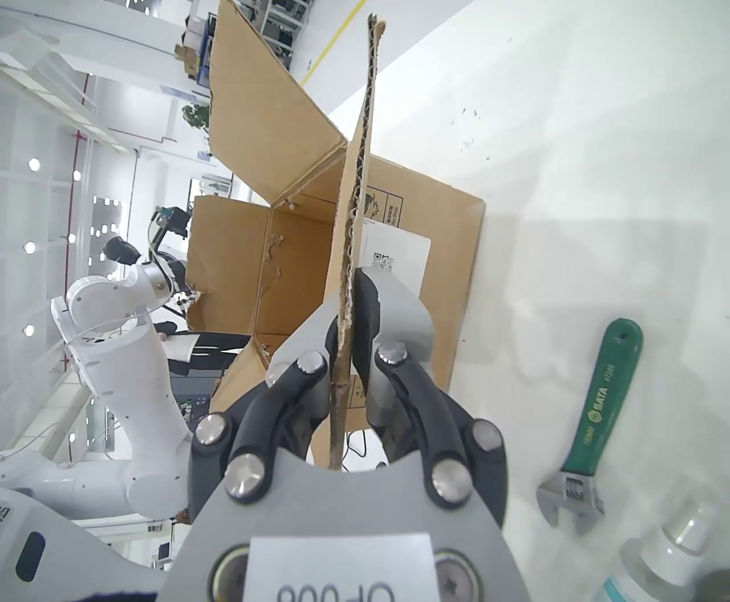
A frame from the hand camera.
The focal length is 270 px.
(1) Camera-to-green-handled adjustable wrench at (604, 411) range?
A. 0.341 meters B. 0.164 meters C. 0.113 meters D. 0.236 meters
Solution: B
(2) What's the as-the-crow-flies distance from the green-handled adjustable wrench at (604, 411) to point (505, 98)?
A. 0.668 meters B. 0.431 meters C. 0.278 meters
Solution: C
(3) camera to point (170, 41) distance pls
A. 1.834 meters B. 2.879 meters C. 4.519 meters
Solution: C
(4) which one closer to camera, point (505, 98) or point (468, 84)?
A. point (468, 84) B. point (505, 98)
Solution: B
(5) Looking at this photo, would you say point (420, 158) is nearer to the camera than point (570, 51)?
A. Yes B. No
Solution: B
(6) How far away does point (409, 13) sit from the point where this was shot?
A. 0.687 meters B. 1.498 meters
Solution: B
